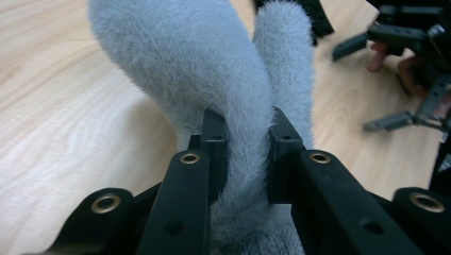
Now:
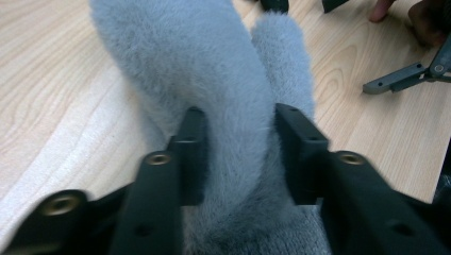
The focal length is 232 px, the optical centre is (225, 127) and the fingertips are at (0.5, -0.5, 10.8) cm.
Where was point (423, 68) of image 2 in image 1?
[411, 115]
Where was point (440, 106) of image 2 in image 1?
[424, 145]
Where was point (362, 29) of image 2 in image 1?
[361, 76]
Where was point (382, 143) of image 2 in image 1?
[378, 173]
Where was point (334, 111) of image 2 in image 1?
[340, 143]
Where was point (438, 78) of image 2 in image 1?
[422, 123]
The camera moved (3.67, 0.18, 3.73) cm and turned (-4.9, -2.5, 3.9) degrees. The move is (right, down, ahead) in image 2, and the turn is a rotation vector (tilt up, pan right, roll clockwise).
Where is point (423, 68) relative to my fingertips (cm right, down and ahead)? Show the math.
In image 1: (411, 115)
Lens distortion: small
With the camera's turn undone = (411, 115) rotated by (4.9, 2.5, -3.9) degrees = (428, 81)
Shift in y = 81 - 68 = 13 px
Pixels from centre = 81 - 127 = -46 px
Depth = (focal length × move down - pixels from centre × move ahead) / shift = (232 × 0.18 - (-46) × 3.73) / 13 = (41.76 - (-171.58)) / 13 = 213.34 / 13 = 16.4 cm
Right of the camera ≈ 14.2 cm
Down from the camera ≈ -4.3 cm
From the fingertips = (right, down, depth) - fingertips = (14.2, -4.3, 16.4) - (0.5, -0.5, 10.8) = (13.7, -3.8, 5.6) cm
Would closing now pinch that exact spot? no
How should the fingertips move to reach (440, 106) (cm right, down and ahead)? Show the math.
In image 1: (424, 145)
Lens distortion: small
With the camera's turn undone = (424, 145) rotated by (4.9, 2.5, -3.9) degrees = (442, 111)
Shift in y = 111 - 106 = 5 px, too small to triangulate
Estimated depth ≈ 22.1 cm
Right of the camera ≈ 20.8 cm
Down from the camera ≈ -2.0 cm
From the fingertips = (right, down, depth) - fingertips = (20.8, -2.0, 22.1) - (0.5, -0.5, 10.8) = (20.3, -1.5, 11.3) cm
Would closing now pinch that exact spot? no
